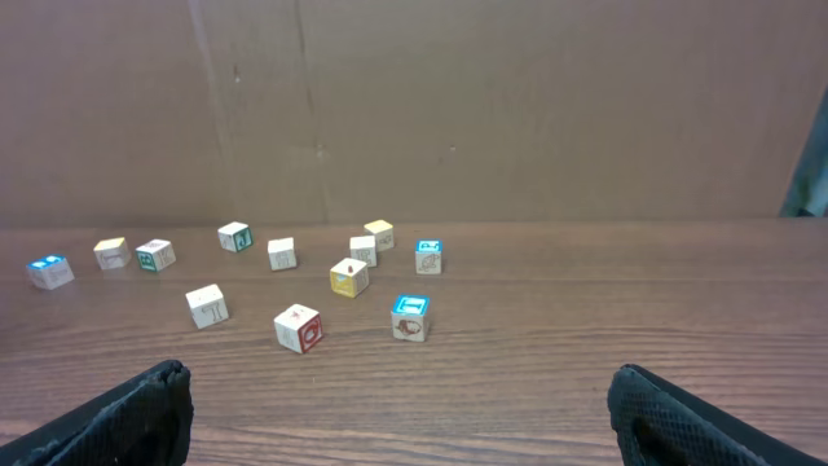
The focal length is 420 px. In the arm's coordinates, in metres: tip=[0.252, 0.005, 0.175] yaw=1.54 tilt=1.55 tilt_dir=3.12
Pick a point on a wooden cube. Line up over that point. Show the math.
Wooden cube: pixel (298, 324)
Where the gripper would land: below the picture
Gap right in the picture ≈ -0.111 m
Gap up in the picture ≈ 0.232 m
Picture right, in the arm's axes = (cos(yaw), sin(yaw)) = (cos(1.54), sin(1.54)) = (0.031, 1.000)
Picture up, in the arm's axes = (-sin(yaw), cos(yaw)) = (-1.000, 0.031)
Move = gap right × picture right + gap up × picture up = -0.111 × (0.031, 1.000) + 0.232 × (-1.000, 0.031) = (-0.235, -0.104) m
Goal = tip + move = (0.252, 0.005) + (-0.235, -0.104) = (0.017, -0.099) m
Length of the move = √((-0.235)² + (-0.104)²) = 0.257 m
Lined up before the move (within 0.02 m)? 0.257 ≥ 0.02, so no
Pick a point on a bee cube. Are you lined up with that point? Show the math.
Bee cube: pixel (409, 317)
Where the gripper would land: below the picture
Gap right in the picture ≈ -0.011 m
Gap up in the picture ≈ 0.242 m
Picture right, in the arm's axes = (cos(yaw), sin(yaw)) = (cos(1.54), sin(1.54)) = (0.031, 1.000)
Picture up, in the arm's axes = (-sin(yaw), cos(yaw)) = (-1.000, 0.031)
Move = gap right × picture right + gap up × picture up = -0.011 × (0.031, 1.000) + 0.242 × (-1.000, 0.031) = (-0.242, -0.003) m
Goal = tip + move = (0.252, 0.005) + (-0.242, -0.003) = (0.010, 0.002) m
Length of the move = √((-0.242)² + (-0.003)²) = 0.242 m
Lined up (within 0.02 m)? 0.242 ≥ 0.02, so no
